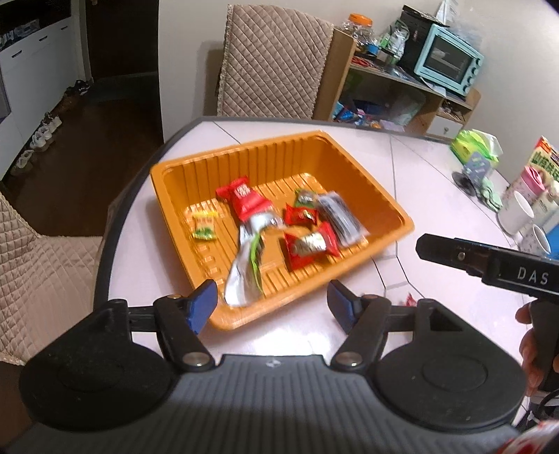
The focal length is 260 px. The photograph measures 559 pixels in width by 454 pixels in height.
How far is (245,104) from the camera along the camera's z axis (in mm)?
1041

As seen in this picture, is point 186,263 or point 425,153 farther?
point 425,153

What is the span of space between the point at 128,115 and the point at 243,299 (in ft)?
6.75

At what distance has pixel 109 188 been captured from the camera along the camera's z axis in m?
1.25

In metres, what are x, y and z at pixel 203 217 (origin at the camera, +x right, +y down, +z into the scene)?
(-0.088, -0.006, 0.323)

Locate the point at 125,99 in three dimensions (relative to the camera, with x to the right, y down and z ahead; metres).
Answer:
(-1.324, -1.092, 1.877)

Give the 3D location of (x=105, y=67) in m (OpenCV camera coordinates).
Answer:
(-1.834, -1.684, 2.043)

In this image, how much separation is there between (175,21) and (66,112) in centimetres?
167.7

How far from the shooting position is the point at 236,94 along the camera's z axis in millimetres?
1000

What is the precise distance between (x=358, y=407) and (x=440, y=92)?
4.616 feet

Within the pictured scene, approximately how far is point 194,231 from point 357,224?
216 mm

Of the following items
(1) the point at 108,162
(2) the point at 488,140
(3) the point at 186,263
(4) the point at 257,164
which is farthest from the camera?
(1) the point at 108,162

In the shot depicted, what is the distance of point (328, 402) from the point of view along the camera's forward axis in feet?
0.15

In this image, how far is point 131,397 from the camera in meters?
0.04

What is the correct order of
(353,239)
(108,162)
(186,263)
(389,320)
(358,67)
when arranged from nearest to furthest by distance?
(389,320) < (186,263) < (353,239) < (358,67) < (108,162)

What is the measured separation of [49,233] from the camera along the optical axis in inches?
39.59

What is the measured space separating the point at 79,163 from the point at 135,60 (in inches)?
58.28

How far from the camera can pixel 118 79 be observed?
2140 millimetres

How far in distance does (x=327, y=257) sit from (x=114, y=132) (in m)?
1.89

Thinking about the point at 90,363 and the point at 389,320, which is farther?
the point at 389,320

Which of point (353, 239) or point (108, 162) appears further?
point (108, 162)

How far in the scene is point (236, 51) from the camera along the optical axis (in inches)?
33.87

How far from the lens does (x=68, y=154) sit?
137.7 cm
